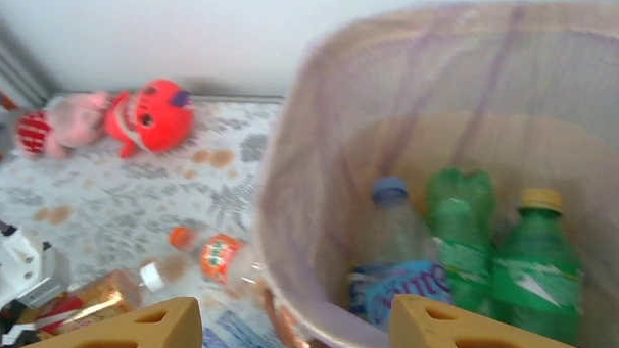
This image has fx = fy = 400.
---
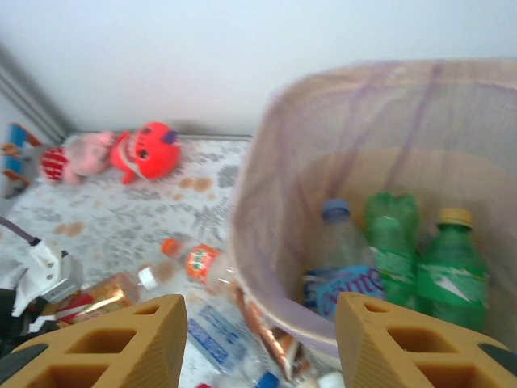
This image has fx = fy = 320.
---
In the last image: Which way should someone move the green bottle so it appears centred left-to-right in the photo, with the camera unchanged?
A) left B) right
A
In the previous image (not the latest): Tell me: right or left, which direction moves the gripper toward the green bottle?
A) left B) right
B
